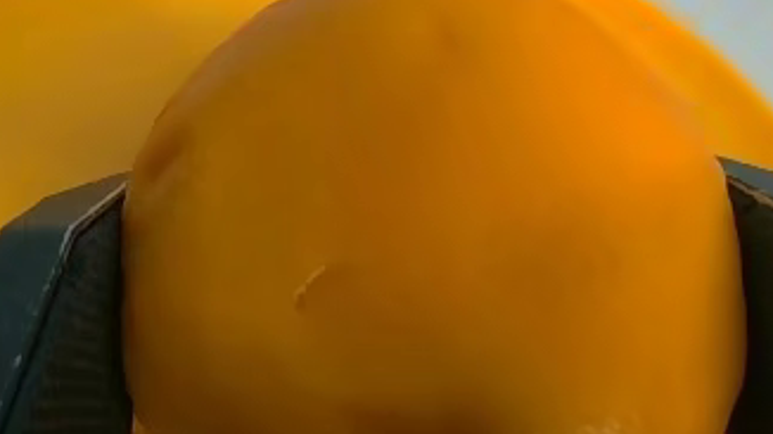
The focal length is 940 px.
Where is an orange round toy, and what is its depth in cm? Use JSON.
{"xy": [435, 288], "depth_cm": 7.2}
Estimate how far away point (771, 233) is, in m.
0.081
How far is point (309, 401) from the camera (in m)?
0.071
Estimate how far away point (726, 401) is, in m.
0.078
